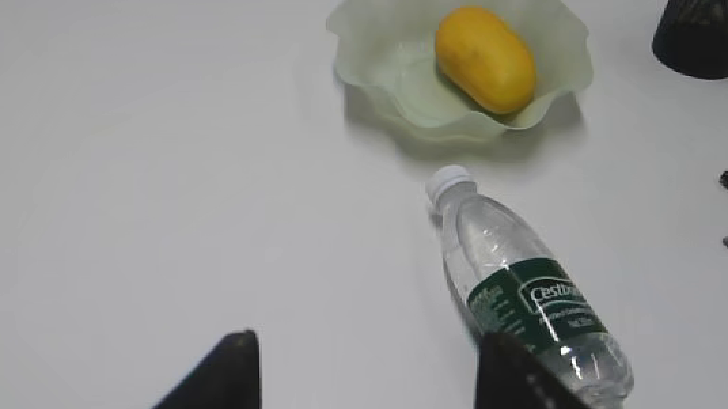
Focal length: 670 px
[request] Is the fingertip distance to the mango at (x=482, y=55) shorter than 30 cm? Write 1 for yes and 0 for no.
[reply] 0
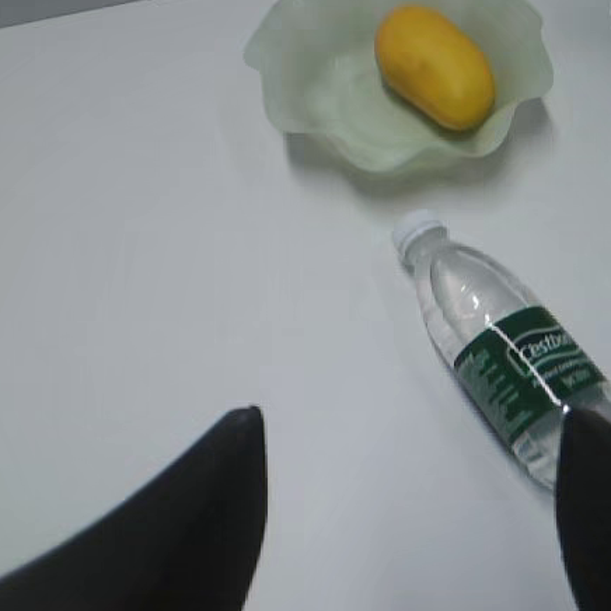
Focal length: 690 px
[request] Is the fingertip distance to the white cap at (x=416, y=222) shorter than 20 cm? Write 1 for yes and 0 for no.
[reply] 0
